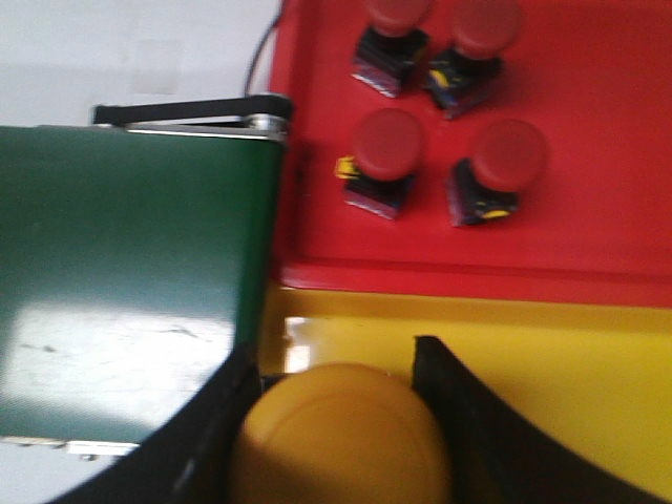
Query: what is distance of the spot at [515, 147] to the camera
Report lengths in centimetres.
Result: Roughly 25.2 centimetres.
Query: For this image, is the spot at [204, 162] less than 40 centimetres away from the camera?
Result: Yep
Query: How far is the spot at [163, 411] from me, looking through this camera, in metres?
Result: It's 0.236 metres away.
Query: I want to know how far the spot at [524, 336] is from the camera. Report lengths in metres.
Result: I'd estimate 0.306 metres.
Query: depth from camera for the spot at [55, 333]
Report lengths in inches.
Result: It's about 9.6 inches away.
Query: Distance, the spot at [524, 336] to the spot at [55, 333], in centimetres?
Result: Estimated: 25.1 centimetres.
